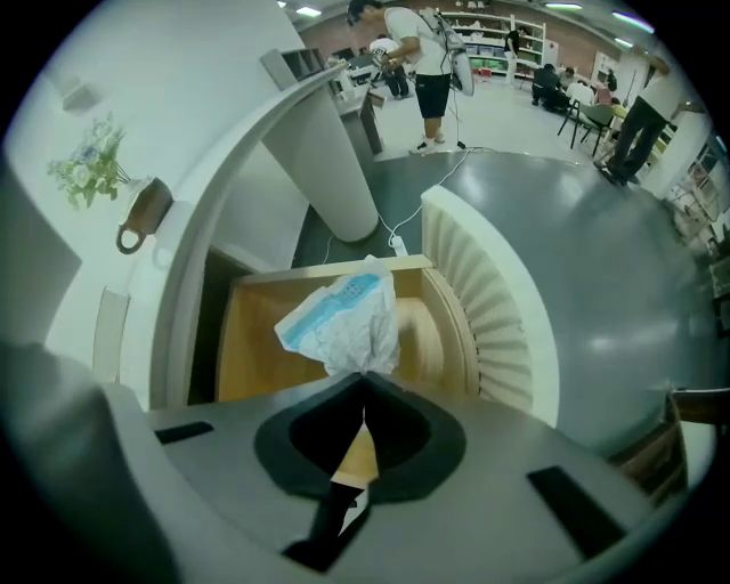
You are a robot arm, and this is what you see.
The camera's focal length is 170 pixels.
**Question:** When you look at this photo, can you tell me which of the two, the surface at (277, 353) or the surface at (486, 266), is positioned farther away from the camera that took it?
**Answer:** surface at (277, 353)

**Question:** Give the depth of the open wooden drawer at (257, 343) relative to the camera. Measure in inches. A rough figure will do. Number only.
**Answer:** 10

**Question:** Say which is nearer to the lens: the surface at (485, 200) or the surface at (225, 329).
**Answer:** surface at (225, 329)

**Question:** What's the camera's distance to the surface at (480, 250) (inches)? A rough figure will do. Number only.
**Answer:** 3

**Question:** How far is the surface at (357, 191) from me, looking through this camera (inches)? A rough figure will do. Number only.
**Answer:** 27

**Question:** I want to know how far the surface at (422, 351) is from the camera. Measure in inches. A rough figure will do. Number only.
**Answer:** 9

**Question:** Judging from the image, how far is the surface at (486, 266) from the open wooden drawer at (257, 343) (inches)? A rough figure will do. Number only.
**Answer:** 13

